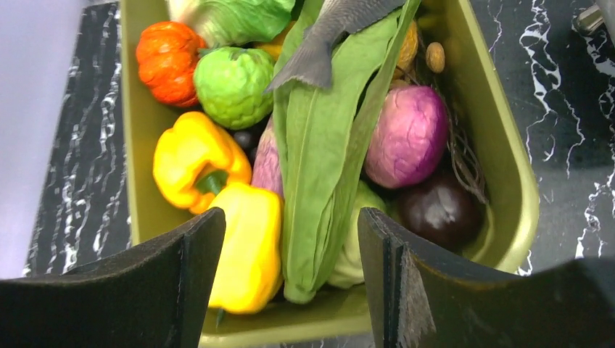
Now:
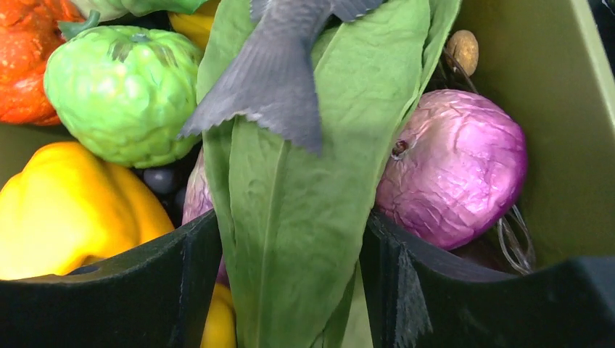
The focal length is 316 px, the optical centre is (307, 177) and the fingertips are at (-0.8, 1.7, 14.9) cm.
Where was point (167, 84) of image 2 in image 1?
[256, 72]
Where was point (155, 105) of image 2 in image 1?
[249, 82]
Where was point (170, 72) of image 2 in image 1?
[258, 67]
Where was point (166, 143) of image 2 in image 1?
[251, 107]
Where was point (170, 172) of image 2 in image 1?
[249, 135]
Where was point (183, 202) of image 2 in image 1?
[256, 152]
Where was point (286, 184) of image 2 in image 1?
[315, 112]
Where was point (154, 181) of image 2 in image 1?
[240, 140]
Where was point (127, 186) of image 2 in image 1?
[226, 136]
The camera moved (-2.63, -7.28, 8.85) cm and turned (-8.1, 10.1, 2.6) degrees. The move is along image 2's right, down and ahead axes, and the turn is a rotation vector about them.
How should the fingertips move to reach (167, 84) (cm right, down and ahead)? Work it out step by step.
Same point in image 1: (256, 72)
Lens distortion: small
With the camera's turn undone = (256, 72) rotated by (8.1, -10.1, -2.6) degrees = (185, 17)
Parallax in y = 17 - 84 = -67 px
Pixels from centre = 17 - 177 = -160 px
Depth = (focal length × move down - pixels from centre × move ahead) / parallax = (316 × (-7.28) - (-160) × 8.85) / (-67) = (-2300.48 - (-1416)) / (-67) = -884.48 / (-67) = 13.2 cm
Right of the camera = (x - centre x) × depth / focal length = (167 - 307) × 13.2 / 316 = -5.8 cm
Down from the camera = (y - centre y) × depth / focal length = (84 - 177) × 13.2 / 316 = -3.9 cm
Offset = (right, down, depth) - fingertips = (-5.8, -3.9, 13.2) - (-0.8, 1.7, 14.9) = (-5.0, -5.6, -1.7) cm
Would closing now pinch that exact spot? no
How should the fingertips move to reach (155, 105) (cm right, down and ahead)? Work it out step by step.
Same point in image 1: (249, 82)
Lens distortion: small
With the camera's turn undone = (249, 82) rotated by (8.1, -10.1, -2.6) degrees = (178, 28)
Parallax in y = 28 - 105 = -77 px
Pixels from centre = 28 - 177 = -149 px
Depth = (focal length × move down - pixels from centre × move ahead) / parallax = (316 × (-7.28) - (-149) × 8.85) / (-77) = (-2300.48 - (-1318.65)) / (-77) = -981.83 / (-77) = 12.8 cm
Right of the camera = (x - centre x) × depth / focal length = (155 - 307) × 12.8 / 316 = -6.2 cm
Down from the camera = (y - centre y) × depth / focal length = (105 - 177) × 12.8 / 316 = -2.9 cm
Offset = (right, down, depth) - fingertips = (-6.2, -2.9, 12.8) - (-0.8, 1.7, 14.9) = (-5.4, -4.6, -2.1) cm
Would closing now pinch that exact spot? no
